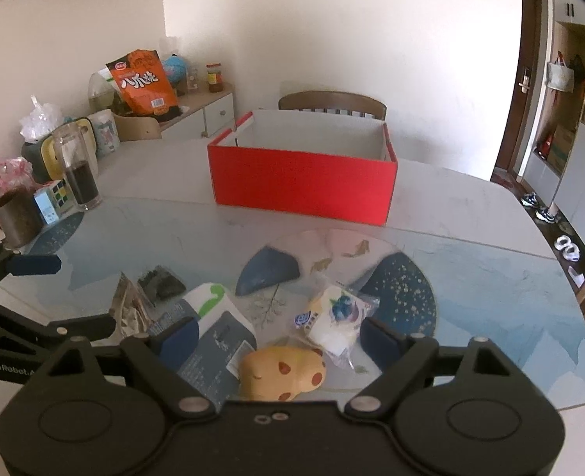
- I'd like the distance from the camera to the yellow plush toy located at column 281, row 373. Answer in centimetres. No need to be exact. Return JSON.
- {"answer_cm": 21}
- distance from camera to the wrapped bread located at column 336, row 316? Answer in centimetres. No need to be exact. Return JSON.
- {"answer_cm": 25}
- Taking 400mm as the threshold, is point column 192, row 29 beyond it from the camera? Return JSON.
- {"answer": true}
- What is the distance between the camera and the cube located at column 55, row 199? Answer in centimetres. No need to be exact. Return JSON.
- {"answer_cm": 47}
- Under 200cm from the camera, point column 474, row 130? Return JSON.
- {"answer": true}
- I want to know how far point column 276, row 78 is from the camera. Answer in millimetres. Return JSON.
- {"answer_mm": 1150}
